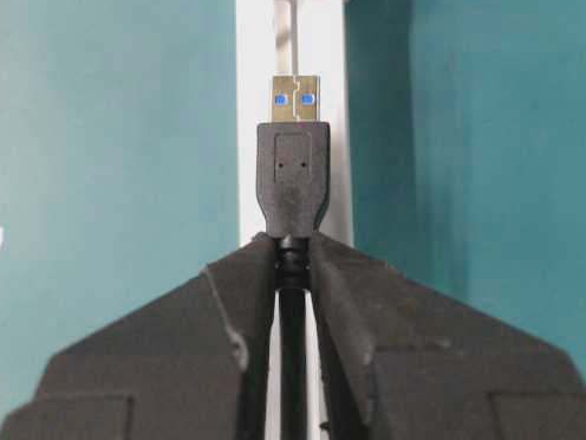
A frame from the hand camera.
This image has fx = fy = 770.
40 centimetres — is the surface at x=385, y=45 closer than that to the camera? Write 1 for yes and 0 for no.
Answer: 1
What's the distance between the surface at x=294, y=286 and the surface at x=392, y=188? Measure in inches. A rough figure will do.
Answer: 3 inches
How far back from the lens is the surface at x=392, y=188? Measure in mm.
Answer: 223 millimetres
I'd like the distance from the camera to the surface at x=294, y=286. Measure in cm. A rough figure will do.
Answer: 16 centimetres
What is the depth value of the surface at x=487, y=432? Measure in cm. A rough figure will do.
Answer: 7 centimetres
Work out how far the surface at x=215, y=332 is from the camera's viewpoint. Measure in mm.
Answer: 88 millimetres
